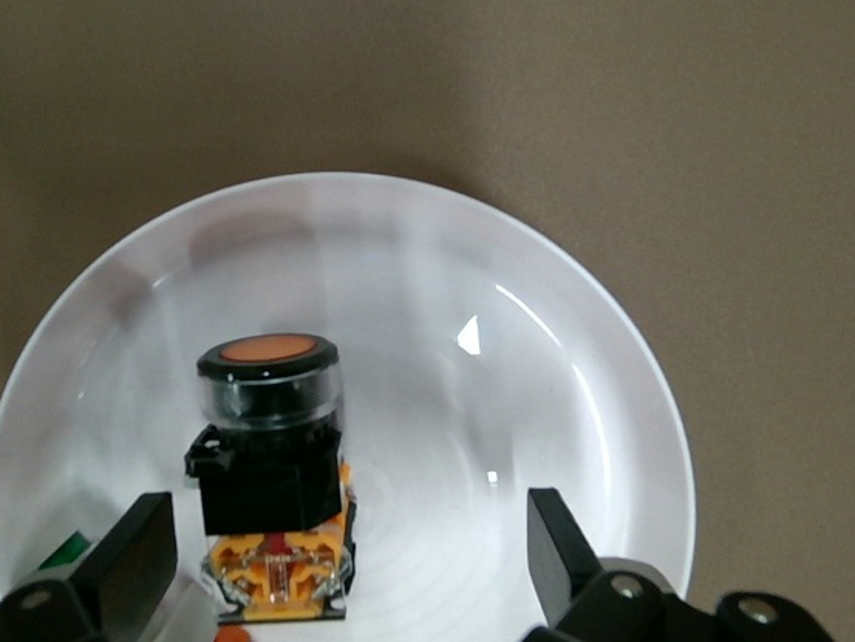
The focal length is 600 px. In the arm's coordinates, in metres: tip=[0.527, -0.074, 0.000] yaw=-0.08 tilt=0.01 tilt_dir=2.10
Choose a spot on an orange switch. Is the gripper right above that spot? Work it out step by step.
Orange switch: pixel (268, 489)
Where the gripper would land: (350, 500)
Offset right in the picture ≈ -0.018 m
Offset up in the picture ≈ 0.014 m
Picture right, in the arm's axes = (cos(yaw), sin(yaw)) = (cos(-0.08), sin(-0.08)) = (0.997, -0.080)
Picture up, in the arm's axes = (-sin(yaw), cos(yaw)) = (0.080, 0.997)
Move = offset right · picture right + offset up · picture up = -0.018 · (0.997, -0.080) + 0.014 · (0.080, 0.997) = (-0.017, 0.015) m
Target = tip + move = (0.527, -0.074) + (-0.017, 0.015) = (0.510, -0.059) m
Distance to move = √((-0.017)² + 0.015²) = 0.023 m
Lined up (within 0.02 m)? 0.023 ≥ 0.02, so no
